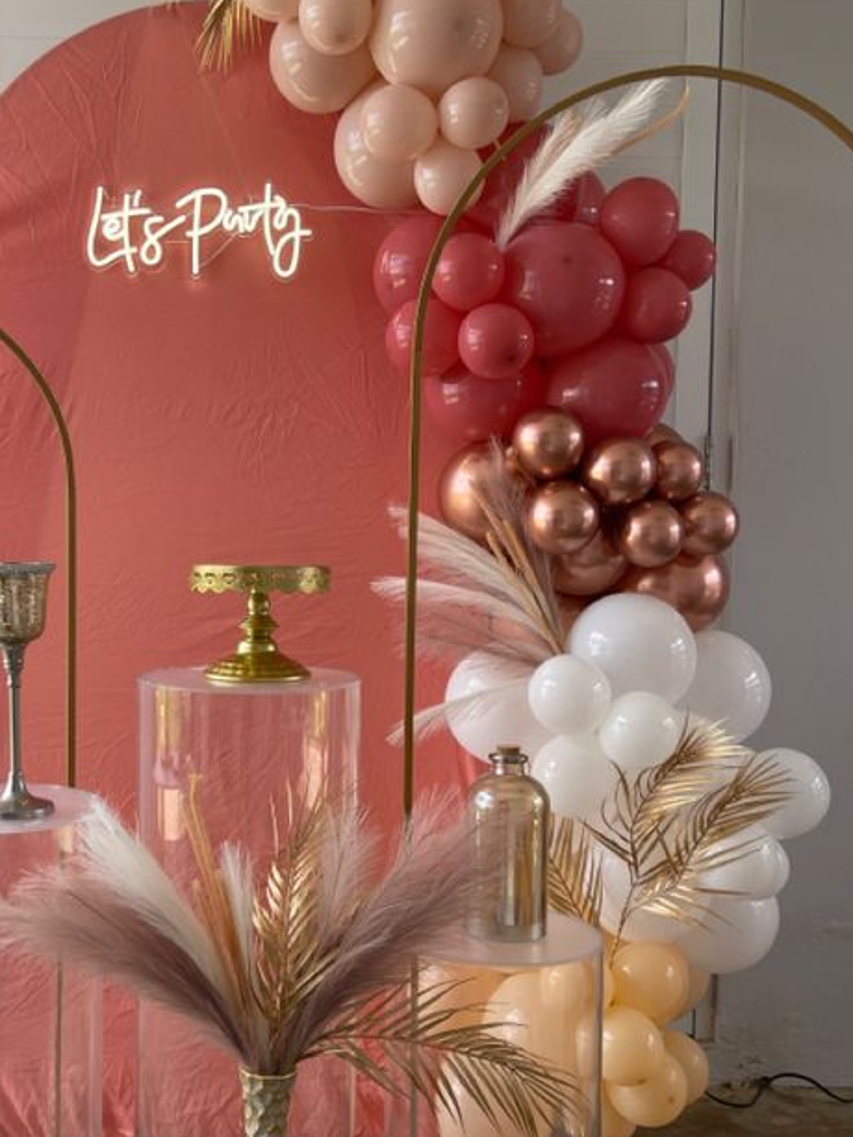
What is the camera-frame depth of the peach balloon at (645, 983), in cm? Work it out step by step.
Edges: (606, 983), (693, 983)
Real size across the line of sight: about 14.5 cm
Size in pixels = 693 - 606 = 87 px
Focal length: about 1500 px
Distance from the camera = focal length * real size / size in pixels = 1500 * 14.5 / 87 = 250.0 cm
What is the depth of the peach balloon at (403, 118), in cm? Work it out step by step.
Edges: (398, 84), (398, 161)
Real size across the line of sight: about 12.9 cm
Size in pixels = 161 - 84 = 77 px
Distance from the camera = focal length * real size / size in pixels = 1500 * 12.9 / 77 = 251.3 cm
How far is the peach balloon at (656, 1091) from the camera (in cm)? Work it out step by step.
Edges: (619, 1116), (683, 1070)
Real size across the line of sight: about 13.1 cm
Size in pixels = sqrt((683 - 619)^2 + (1116 - 1070)^2) = 79 px
Distance from the camera = focal length * real size / size in pixels = 1500 * 13.1 / 79 = 248.7 cm
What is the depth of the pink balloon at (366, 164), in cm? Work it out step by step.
Edges: (364, 93), (402, 208)
Real size across the line of sight: about 21.1 cm
Size in pixels = sqrt((402 - 364)^2 + (208 - 93)^2) = 121 px
Distance from the camera = focal length * real size / size in pixels = 1500 * 21.1 / 121 = 261.6 cm
